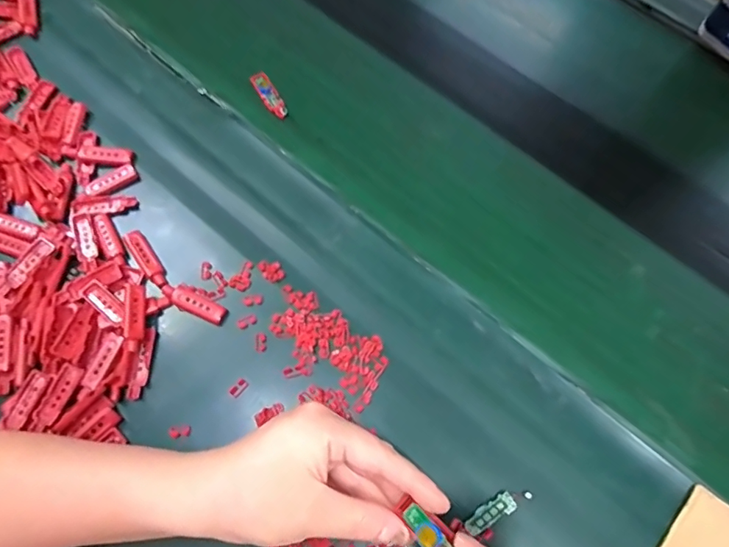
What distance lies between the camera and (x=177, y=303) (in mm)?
393

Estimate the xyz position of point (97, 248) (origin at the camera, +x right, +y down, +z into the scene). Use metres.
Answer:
(-0.223, -0.020, 0.410)

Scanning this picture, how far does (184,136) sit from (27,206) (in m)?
0.148

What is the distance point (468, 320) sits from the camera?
15.72 inches

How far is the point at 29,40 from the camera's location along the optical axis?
502 millimetres

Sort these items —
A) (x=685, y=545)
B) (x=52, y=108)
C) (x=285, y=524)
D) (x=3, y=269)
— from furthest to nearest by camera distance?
(x=52, y=108) > (x=3, y=269) > (x=685, y=545) > (x=285, y=524)

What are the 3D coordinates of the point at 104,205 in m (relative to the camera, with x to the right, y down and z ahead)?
(-0.227, -0.059, 0.430)

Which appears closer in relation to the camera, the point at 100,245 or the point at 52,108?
the point at 100,245

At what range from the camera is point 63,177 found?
17.03 inches

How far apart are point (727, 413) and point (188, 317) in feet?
1.432

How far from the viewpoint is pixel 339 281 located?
1.330ft

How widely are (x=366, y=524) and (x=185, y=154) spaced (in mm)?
366

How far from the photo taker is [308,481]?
237 millimetres

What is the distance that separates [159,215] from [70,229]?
7.1 cm

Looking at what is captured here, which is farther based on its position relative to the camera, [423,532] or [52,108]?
[52,108]

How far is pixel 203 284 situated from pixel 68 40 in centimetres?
30.1

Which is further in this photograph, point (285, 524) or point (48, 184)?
point (48, 184)

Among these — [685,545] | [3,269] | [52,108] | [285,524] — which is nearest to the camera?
[285,524]

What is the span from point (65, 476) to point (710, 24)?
26.94 inches

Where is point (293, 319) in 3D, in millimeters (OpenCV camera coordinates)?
(-57, 38, 392)

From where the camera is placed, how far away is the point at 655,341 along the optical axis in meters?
0.405

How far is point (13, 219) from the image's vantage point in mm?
426

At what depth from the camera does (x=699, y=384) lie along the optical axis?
1.273 ft
